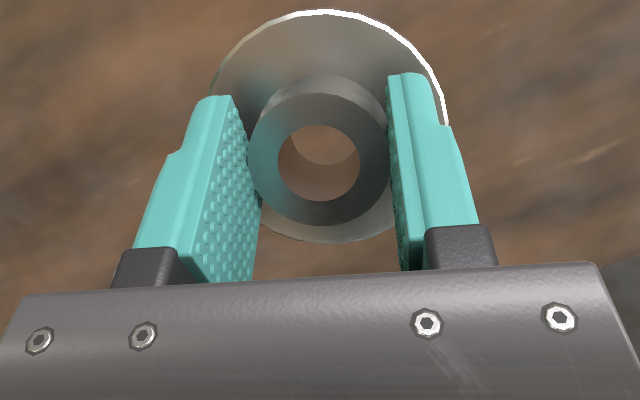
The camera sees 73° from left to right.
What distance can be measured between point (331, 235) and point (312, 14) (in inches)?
2.92

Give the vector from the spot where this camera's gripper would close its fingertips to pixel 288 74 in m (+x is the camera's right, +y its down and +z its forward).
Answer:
(-0.009, -0.019, 0.002)

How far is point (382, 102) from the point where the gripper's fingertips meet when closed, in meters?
0.023

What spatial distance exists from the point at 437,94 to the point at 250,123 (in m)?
0.059

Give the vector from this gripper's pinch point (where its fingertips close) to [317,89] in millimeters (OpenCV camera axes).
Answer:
(0, -11, -12)

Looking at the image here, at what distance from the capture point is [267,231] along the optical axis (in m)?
0.270

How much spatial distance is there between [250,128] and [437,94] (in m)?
0.060

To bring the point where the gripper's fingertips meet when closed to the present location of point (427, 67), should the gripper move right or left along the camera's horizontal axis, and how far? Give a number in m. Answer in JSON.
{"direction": "right", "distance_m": 0.032}

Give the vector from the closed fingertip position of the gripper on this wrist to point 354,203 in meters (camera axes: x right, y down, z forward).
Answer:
(0.011, 0.020, 0.000)

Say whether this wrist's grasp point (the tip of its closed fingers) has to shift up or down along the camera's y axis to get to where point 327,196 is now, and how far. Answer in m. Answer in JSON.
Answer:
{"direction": "down", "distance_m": 0.018}

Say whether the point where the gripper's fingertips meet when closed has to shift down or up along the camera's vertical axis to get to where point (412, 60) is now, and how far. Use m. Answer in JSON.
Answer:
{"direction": "up", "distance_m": 0.022}

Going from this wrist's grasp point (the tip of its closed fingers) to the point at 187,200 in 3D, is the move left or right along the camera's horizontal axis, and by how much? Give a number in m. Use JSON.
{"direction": "left", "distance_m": 0.028}

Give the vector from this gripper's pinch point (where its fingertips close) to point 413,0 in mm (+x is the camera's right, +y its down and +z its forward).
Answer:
(45, -75, 74)

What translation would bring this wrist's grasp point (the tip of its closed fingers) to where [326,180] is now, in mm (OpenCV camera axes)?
(3, 13, 14)

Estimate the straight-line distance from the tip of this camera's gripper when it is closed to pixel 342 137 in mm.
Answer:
109

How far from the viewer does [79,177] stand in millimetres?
263

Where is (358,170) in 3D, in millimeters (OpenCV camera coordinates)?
(11, -9, 128)

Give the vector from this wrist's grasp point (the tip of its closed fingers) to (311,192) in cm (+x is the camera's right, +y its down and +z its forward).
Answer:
(-0.2, 1.7, 0.5)

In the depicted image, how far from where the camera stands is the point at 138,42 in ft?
0.732

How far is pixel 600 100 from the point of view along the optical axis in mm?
217
